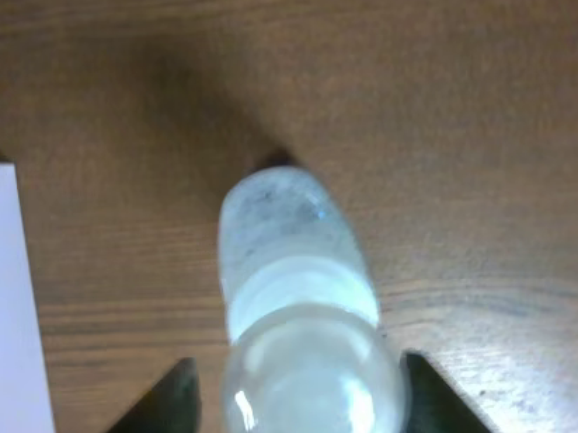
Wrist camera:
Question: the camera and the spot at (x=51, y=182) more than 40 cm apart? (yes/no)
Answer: no

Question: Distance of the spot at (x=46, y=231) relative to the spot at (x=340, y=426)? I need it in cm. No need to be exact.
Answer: The distance is about 21 cm.

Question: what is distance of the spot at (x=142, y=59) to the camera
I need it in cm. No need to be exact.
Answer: Maybe 23 cm.

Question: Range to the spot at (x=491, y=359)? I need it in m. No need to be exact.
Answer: It's about 0.26 m away.

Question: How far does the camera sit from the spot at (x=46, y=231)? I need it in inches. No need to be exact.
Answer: The depth is 9 in.

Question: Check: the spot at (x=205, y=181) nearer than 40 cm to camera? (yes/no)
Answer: yes

